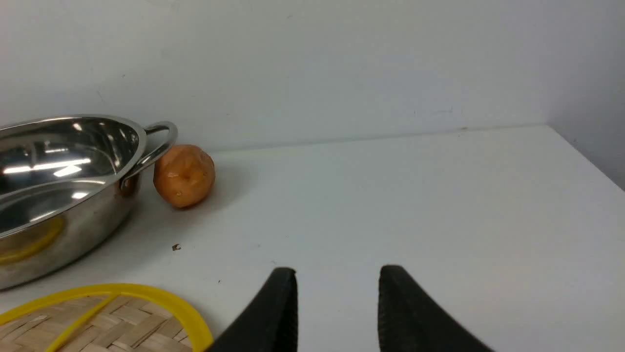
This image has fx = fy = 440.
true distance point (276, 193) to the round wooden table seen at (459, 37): Not in view
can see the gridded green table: No
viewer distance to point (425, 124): 562 mm
